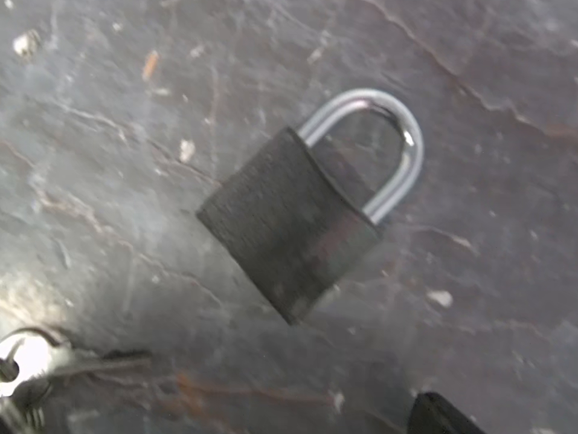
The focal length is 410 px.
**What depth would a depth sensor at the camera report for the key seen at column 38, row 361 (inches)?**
3.7

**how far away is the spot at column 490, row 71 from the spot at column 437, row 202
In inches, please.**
1.3

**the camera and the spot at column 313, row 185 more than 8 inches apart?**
no

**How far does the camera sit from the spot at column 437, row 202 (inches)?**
4.2

